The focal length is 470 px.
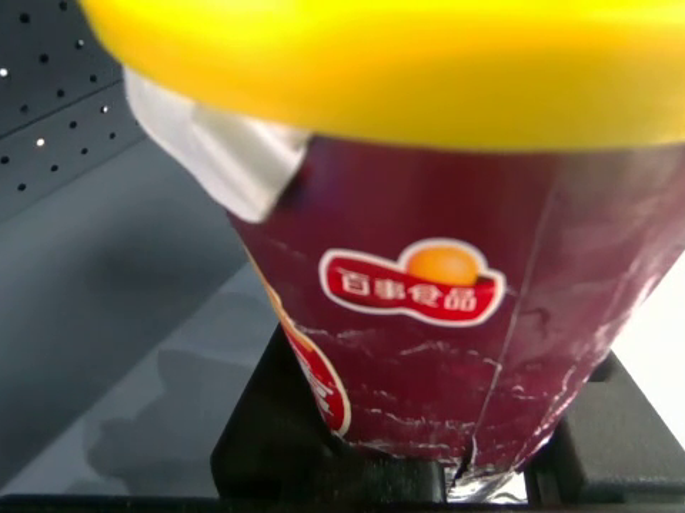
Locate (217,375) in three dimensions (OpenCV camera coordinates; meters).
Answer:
(-0.072, 0.069, 0.275)

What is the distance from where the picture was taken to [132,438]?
249 mm

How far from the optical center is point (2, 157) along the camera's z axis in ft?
1.048

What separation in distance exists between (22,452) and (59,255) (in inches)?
5.06

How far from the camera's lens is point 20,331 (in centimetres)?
28.3

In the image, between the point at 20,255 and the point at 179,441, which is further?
the point at 20,255

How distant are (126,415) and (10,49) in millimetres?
224

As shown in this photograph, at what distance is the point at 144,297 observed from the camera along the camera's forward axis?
12.03 inches

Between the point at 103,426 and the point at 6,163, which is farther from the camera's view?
the point at 6,163

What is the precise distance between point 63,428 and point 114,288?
90mm

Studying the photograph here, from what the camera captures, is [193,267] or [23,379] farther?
[193,267]

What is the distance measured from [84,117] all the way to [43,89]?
1.38 inches

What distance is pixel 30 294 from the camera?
0.982 feet

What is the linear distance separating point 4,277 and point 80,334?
69 mm

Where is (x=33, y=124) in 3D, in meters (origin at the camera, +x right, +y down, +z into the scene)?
(-0.202, -0.087, 0.321)

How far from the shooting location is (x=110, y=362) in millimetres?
275

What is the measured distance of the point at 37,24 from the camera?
293mm

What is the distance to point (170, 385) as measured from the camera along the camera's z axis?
269mm

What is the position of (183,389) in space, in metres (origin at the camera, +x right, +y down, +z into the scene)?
(-0.089, 0.075, 0.268)

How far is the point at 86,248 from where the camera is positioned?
32.5 cm

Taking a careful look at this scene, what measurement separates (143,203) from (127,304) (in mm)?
91
